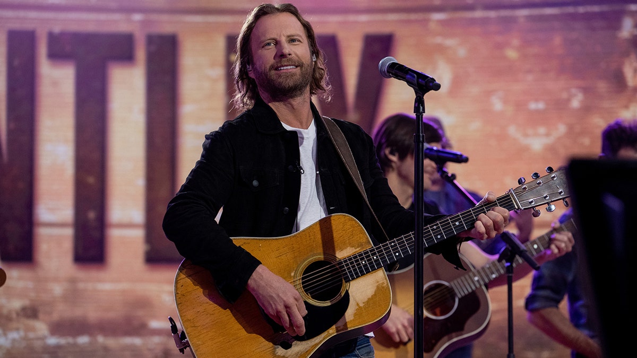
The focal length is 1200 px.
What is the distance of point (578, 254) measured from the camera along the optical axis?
2.23m

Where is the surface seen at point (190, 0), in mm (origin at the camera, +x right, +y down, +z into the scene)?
(-1315, -1837, 12359)

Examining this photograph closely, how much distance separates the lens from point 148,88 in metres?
12.3

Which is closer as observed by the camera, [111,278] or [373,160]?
[373,160]

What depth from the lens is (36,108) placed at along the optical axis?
40.0 ft

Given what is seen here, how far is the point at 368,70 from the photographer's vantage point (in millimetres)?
12375

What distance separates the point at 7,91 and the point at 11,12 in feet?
2.64

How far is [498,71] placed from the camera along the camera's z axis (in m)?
12.0

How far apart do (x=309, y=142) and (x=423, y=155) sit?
4.60 ft

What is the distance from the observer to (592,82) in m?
11.9

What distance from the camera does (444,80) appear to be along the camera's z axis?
12102 millimetres

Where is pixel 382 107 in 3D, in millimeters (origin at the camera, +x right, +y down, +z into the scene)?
(661, -729, 12297)

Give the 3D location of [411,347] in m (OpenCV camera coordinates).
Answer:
(0.56, 1.02, 7.27)

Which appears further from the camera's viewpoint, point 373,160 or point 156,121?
point 156,121

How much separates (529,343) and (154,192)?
4.03 meters

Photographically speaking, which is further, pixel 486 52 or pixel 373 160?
pixel 486 52

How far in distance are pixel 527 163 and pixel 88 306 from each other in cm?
456

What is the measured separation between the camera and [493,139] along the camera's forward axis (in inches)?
472

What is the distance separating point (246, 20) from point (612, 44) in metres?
6.69

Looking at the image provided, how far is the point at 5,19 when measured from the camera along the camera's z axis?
40.0ft

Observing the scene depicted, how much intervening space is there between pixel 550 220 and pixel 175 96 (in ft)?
13.2
